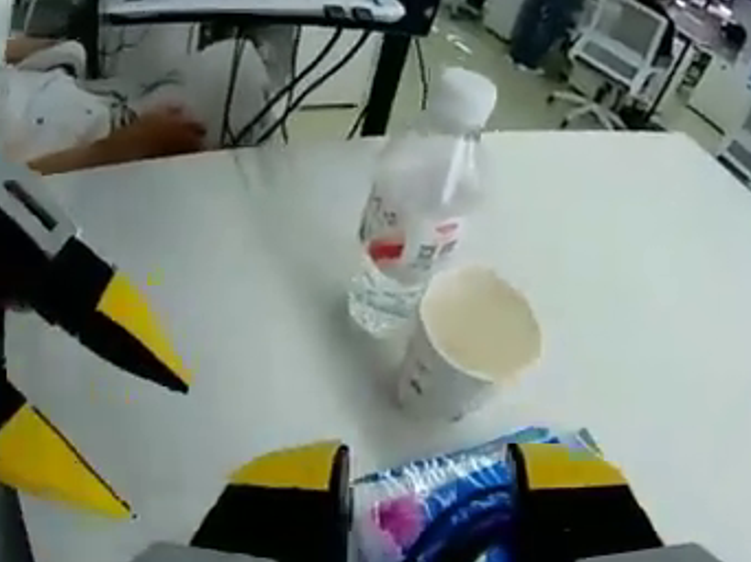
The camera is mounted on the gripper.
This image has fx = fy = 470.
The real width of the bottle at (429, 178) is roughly 5.3 centimetres.
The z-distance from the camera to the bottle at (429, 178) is 22.9 centimetres.
